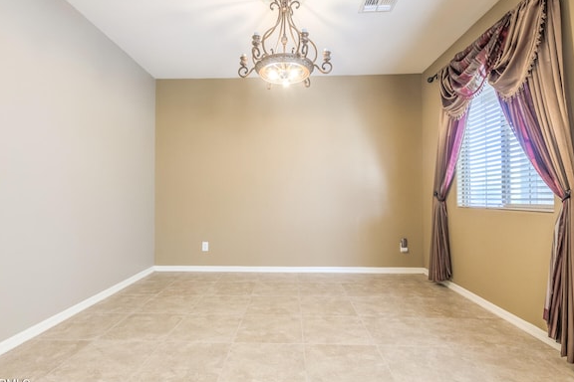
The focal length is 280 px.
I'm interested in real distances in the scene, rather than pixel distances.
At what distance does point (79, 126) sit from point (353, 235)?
10.8 feet

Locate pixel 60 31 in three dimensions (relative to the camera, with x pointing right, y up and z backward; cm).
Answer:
(-187, 132, -227)

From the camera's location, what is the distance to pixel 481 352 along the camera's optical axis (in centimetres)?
191

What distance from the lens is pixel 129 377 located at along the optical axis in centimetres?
158

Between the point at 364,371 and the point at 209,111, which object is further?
the point at 209,111

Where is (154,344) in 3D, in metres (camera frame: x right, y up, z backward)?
(-0.92, -1.07, -1.94)

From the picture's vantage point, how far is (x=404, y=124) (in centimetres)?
384

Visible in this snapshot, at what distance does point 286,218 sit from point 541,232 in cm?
255

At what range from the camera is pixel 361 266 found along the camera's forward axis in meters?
3.83

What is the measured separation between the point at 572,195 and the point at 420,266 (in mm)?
2287

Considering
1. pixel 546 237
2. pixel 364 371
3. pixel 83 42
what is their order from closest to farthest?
pixel 364 371 → pixel 546 237 → pixel 83 42

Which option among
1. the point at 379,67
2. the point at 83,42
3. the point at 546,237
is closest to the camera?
the point at 546,237

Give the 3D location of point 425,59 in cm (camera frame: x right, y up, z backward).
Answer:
(163, 157, -341)

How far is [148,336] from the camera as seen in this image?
2.06m

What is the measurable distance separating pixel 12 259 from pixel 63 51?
5.56 ft

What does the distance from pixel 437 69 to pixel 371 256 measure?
8.04 feet

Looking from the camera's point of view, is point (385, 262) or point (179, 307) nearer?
point (179, 307)

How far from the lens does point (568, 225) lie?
174cm

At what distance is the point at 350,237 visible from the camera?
3.84 metres

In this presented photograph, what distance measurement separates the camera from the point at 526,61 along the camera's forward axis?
198cm

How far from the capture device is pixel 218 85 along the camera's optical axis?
3.88 m

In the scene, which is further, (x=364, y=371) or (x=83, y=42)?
(x=83, y=42)

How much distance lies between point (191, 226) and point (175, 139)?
1.22 metres
